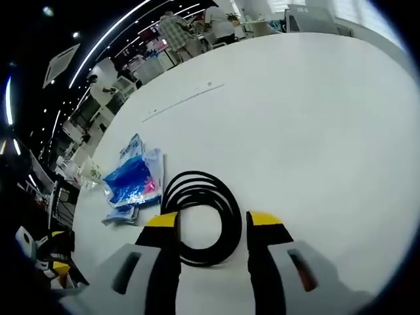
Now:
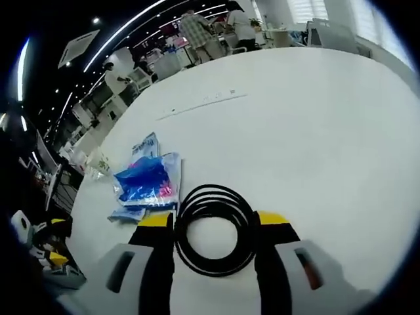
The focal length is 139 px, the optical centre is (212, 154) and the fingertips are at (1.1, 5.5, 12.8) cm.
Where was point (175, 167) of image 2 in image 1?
[157, 162]
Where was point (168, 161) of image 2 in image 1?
[149, 156]
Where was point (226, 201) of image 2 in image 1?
[209, 187]
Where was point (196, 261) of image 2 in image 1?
[184, 252]
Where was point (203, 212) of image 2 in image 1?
[187, 201]
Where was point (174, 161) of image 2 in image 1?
[157, 157]
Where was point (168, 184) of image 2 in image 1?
[152, 179]
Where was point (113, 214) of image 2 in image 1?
[107, 217]
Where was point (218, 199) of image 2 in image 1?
[201, 187]
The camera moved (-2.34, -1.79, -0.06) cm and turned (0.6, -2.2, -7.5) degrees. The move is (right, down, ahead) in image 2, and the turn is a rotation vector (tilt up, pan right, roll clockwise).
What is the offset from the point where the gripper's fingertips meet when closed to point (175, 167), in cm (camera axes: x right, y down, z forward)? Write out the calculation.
Same point in image 1: (157, 162)
Lens distortion: too large to triangulate
Estimated depth ≈ 22.6 cm
Right of the camera ≈ -6.3 cm
Down from the camera ≈ 2.1 cm
Offset = (right, down, depth) − fingertips = (-6.3, 2.1, 22.6) − (1.1, 5.5, 12.8) = (-7.4, -3.4, 9.8) cm
Between the fingers? no
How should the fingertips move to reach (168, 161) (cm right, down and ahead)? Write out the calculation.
Same point in image 1: (149, 156)
Lens distortion: too large to triangulate
Estimated depth ≈ 21.5 cm
Right of the camera ≈ -7.1 cm
Down from the camera ≈ 1.0 cm
Offset = (right, down, depth) − fingertips = (-7.1, 1.0, 21.5) − (1.1, 5.5, 12.8) = (-8.2, -4.5, 8.7) cm
Between the fingers? no
